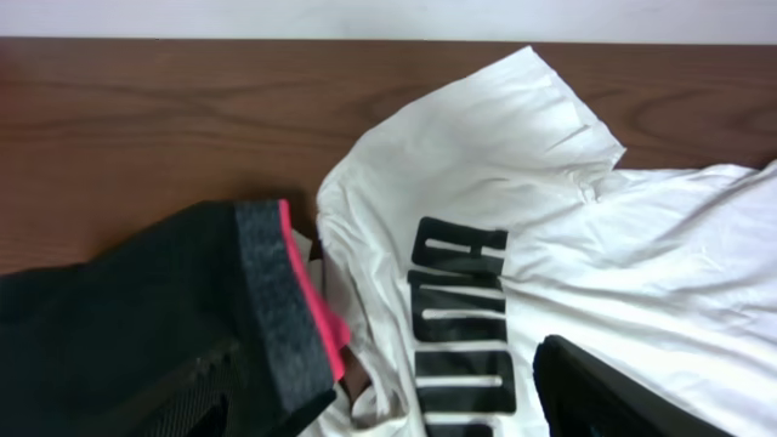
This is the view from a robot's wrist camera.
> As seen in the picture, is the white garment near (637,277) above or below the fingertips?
The white garment near (637,277) appears above the fingertips in the picture.
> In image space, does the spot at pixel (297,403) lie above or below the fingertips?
In the image, the spot at pixel (297,403) is below the fingertips.
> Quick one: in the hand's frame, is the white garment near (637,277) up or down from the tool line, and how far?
Shift 13 cm down.
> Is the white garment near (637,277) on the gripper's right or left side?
It's right for the white garment near (637,277).
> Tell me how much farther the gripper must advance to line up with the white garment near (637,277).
About 23 cm.
